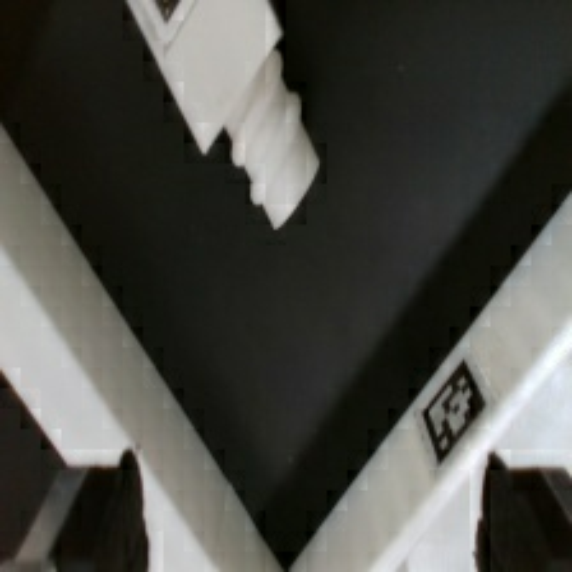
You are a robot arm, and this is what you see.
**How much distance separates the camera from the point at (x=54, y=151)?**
roughly 0.150 m

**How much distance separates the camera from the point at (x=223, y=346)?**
roughly 0.164 m

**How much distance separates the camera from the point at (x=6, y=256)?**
roughly 0.127 m

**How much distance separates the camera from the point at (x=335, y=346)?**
roughly 0.163 m

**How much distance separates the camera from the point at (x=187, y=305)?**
roughly 0.161 m

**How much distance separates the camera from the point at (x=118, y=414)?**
roughly 0.140 m

